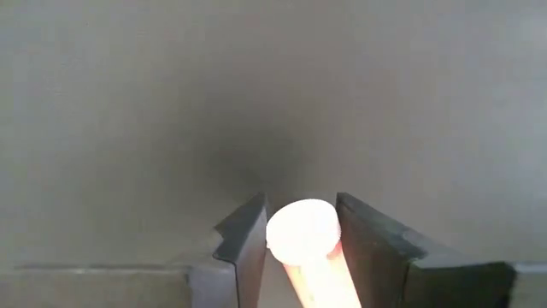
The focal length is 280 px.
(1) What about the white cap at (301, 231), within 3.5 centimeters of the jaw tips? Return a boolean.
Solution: True
